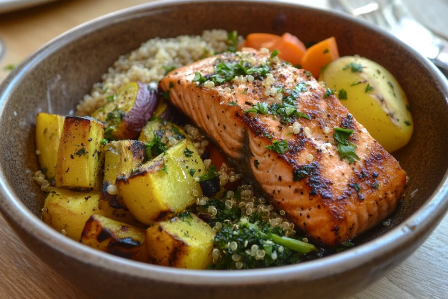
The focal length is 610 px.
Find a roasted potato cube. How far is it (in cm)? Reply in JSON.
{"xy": [164, 184], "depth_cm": 25.8}
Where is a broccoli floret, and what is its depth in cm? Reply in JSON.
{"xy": [258, 242], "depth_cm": 24.9}
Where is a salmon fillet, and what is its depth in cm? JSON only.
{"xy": [309, 151], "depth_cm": 26.9}
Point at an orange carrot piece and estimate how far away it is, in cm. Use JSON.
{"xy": [320, 56], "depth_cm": 34.9}
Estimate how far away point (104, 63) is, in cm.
37.1
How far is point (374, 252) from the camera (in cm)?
22.4
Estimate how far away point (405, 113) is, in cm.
31.4
